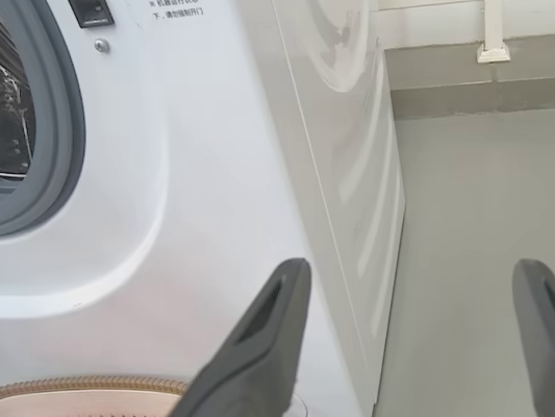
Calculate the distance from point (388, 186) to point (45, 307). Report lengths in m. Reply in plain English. From point (388, 186) to point (45, 307) it is 0.415 meters.
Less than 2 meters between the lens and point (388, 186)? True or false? true
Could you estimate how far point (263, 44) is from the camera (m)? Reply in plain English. Relative to the camera, point (263, 44) sits at a depth of 0.313 meters.
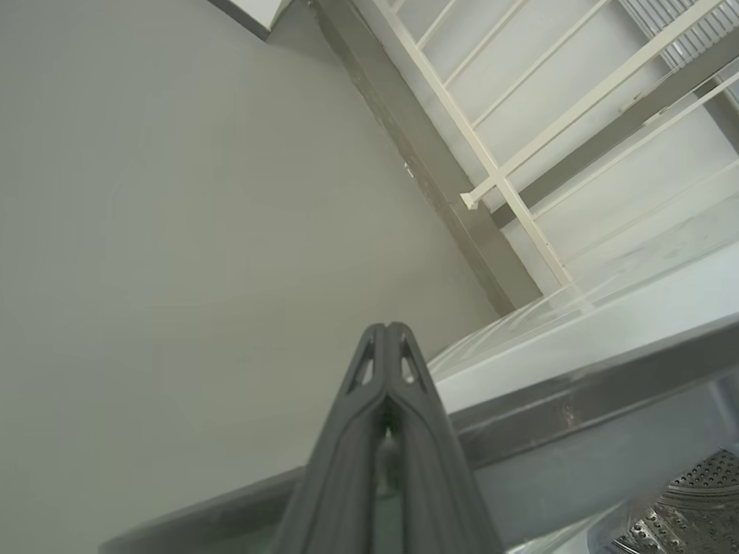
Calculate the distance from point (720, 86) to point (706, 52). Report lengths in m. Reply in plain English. From point (720, 86) to point (706, 52) it is 0.060 meters.
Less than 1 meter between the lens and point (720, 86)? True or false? true
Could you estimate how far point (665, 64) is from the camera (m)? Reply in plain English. Relative to the camera, point (665, 64) sits at a depth of 0.570 meters.
